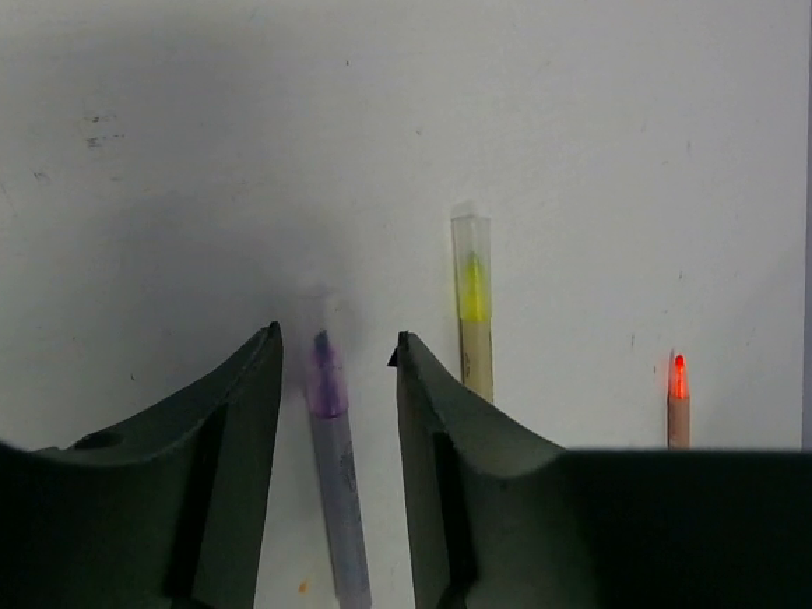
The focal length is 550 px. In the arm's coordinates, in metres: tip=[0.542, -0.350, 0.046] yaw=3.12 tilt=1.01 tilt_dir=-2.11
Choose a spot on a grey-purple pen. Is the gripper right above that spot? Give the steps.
Grey-purple pen: pixel (334, 483)
Spot straight below the gripper: (299, 332)
Offset right in the image: about 0.015 m
Offset up in the image: about -0.052 m
Image right, in the arm's axes = (cos(yaw), sin(yaw)) = (cos(3.12), sin(3.12)) = (-1.000, 0.022)
Image up, in the arm's axes = (-sin(yaw), cos(yaw)) = (-0.022, -1.000)
Move = offset right * image right + offset up * image up = 0.015 * (-1.000, 0.022) + (-0.052) * (-0.022, -1.000) = (-0.014, 0.052) m
Goal = tip + move = (0.542, -0.350) + (-0.014, 0.052) = (0.528, -0.298) m
Length of the move = sqrt((-0.014)^2 + 0.052^2) = 0.054 m
Lined up (within 0.02 m)? 0.054 >= 0.02, so no
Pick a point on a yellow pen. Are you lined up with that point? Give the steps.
Yellow pen: pixel (473, 309)
Spot straight below the gripper: (299, 332)
Offset right in the image: about 0.075 m
Offset up in the image: about 0.003 m
Image right, in the arm's axes = (cos(yaw), sin(yaw)) = (cos(3.12), sin(3.12)) = (-1.000, 0.022)
Image up, in the arm's axes = (-sin(yaw), cos(yaw)) = (-0.022, -1.000)
Move = offset right * image right + offset up * image up = 0.075 * (-1.000, 0.022) + 0.003 * (-0.022, -1.000) = (-0.075, -0.001) m
Goal = tip + move = (0.542, -0.350) + (-0.075, -0.001) = (0.467, -0.351) m
Length of the move = sqrt((-0.075)^2 + (-0.001)^2) = 0.075 m
Lined up (within 0.02 m)? 0.075 >= 0.02, so no
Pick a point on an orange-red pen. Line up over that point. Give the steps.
Orange-red pen: pixel (678, 400)
Spot straight below the gripper: (299, 332)
Offset right in the image: about 0.258 m
Offset up in the image: about -0.062 m
Image right, in the arm's axes = (cos(yaw), sin(yaw)) = (cos(3.12), sin(3.12)) = (-1.000, 0.022)
Image up, in the arm's axes = (-sin(yaw), cos(yaw)) = (-0.022, -1.000)
Move = offset right * image right + offset up * image up = 0.258 * (-1.000, 0.022) + (-0.062) * (-0.022, -1.000) = (-0.257, 0.068) m
Goal = tip + move = (0.542, -0.350) + (-0.257, 0.068) = (0.285, -0.282) m
Length of the move = sqrt((-0.257)^2 + 0.068^2) = 0.266 m
Lined up to begin with (within 0.02 m)? 0.266 >= 0.02, so no
